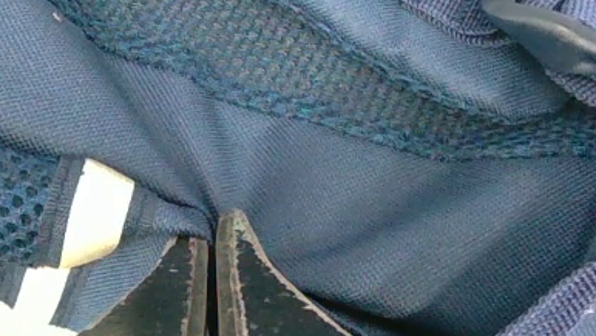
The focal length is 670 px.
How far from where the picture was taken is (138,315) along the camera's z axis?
86 mm

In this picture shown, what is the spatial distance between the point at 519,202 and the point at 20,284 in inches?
4.46

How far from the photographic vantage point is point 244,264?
10.8cm

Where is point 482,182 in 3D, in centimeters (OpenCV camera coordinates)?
(4.3, 0.3, 16.5)

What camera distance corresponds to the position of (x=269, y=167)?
6.24 inches

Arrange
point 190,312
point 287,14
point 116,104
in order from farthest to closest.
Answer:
point 287,14
point 116,104
point 190,312

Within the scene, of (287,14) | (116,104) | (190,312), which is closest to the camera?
(190,312)

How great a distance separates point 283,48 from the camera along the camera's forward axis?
16.4 cm

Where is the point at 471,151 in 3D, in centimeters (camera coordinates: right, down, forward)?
(4.1, -0.4, 16.6)

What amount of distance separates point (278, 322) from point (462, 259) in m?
0.08

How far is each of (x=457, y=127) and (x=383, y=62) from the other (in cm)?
2.4

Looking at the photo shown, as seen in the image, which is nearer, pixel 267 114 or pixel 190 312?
pixel 190 312

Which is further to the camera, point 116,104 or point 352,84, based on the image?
point 352,84

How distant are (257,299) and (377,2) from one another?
9.7cm

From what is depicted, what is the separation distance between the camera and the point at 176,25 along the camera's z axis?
160mm

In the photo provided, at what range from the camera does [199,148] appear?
154 millimetres

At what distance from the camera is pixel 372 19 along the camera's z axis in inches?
6.46

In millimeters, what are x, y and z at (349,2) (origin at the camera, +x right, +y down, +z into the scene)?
(12, -41, 164)

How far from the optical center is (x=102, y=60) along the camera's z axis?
0.501 feet

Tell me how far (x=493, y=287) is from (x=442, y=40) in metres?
0.06

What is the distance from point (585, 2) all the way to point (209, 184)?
93 millimetres

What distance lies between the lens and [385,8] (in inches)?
6.54

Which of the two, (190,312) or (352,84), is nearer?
(190,312)
